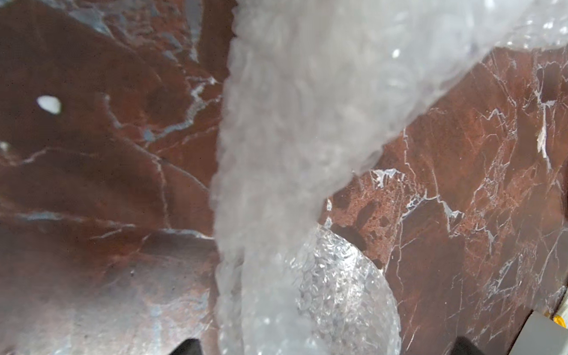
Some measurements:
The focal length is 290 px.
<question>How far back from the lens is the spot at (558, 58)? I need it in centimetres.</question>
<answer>approximately 25.5cm</answer>
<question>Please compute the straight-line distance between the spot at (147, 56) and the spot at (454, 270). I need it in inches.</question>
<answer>approximately 10.2in</answer>
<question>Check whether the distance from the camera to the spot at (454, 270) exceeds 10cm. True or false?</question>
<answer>true</answer>
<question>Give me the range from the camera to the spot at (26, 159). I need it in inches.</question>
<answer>approximately 3.9in</answer>
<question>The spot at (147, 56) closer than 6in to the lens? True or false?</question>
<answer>true</answer>
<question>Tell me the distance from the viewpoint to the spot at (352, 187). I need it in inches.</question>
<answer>approximately 6.4in</answer>
